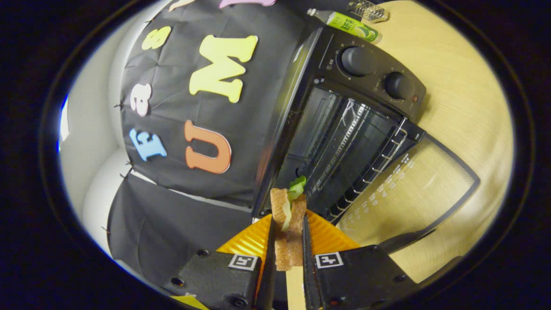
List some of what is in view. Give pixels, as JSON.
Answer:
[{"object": "pale wood-grain bench", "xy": [460, 101]}, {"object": "toaster oven", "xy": [346, 120]}]

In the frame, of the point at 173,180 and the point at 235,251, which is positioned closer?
the point at 235,251

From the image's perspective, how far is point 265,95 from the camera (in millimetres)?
578

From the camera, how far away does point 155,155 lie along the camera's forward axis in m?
0.829

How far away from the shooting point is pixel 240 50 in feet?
1.600

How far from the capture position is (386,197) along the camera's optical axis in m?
0.199

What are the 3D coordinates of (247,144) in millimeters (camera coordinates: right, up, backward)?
(-131, 56, -711)

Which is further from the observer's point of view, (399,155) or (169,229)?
(169,229)

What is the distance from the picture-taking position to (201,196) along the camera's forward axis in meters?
0.962

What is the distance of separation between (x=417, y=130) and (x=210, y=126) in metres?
0.755

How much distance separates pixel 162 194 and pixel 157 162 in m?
0.264

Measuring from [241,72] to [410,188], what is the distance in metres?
0.677

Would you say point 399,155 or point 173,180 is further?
point 173,180

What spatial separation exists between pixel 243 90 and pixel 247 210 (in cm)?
82.0

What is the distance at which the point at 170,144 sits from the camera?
2.558ft

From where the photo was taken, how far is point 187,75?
0.576 meters

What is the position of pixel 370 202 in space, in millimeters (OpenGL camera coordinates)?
(170, -100, -230)

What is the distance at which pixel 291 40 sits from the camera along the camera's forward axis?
429 millimetres
